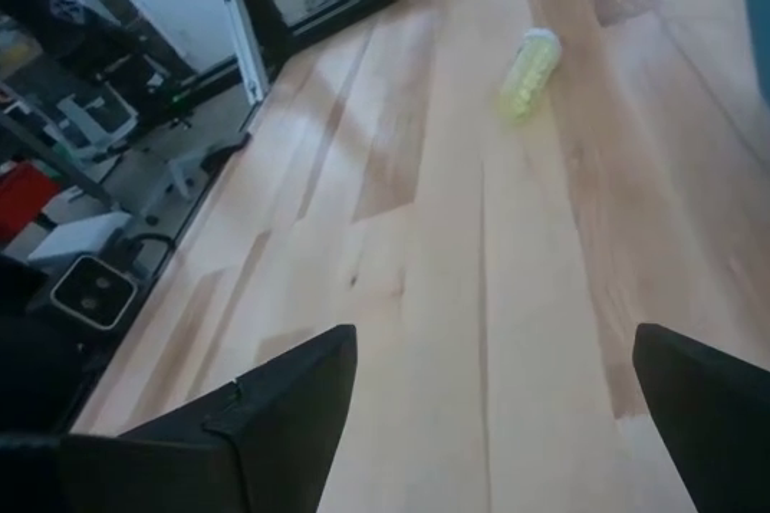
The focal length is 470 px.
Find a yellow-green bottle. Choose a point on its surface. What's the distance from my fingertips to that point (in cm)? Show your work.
Where the fingertips would meet: pixel (497, 340), depth ~ 10.9 cm
Yellow-green bottle: pixel (542, 49), depth ~ 29.1 cm
Forward = object depth - fingertip depth = 29.1 - 10.9 = 18.2 cm
Right of the fingertips ~ 4.6 cm
Down from the fingertips ~ -15.1 cm
Straight-line distance = sqrt(forward**2 + right**2 + down**2) = sqrt(18.2**2 + 4.6**2 + (-15.1)**2) = 24.1 cm
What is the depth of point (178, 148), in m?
3.18
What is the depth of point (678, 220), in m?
0.19
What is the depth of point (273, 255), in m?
0.31
